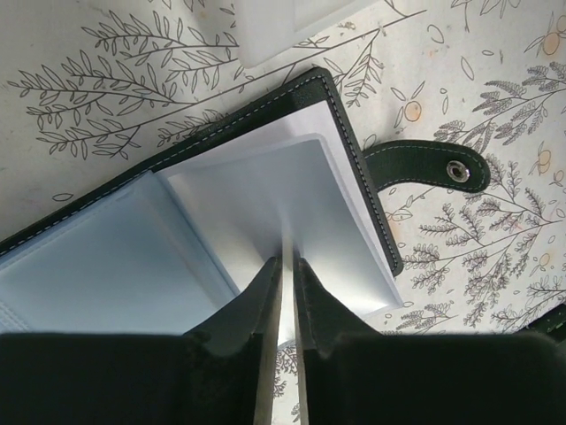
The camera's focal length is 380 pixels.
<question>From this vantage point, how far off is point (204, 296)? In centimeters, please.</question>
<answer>Maybe 14.5 cm.</answer>
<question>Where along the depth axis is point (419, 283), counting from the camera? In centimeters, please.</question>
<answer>20.2 cm, roughly.</answer>
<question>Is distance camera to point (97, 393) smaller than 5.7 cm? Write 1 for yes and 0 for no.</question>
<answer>1</answer>
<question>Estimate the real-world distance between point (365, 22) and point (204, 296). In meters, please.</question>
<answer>I get 0.125 m.</answer>
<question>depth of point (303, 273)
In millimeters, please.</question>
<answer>Looks like 122 mm.</answer>
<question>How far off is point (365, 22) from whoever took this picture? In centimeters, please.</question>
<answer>Somewhere near 15.1 cm.</answer>
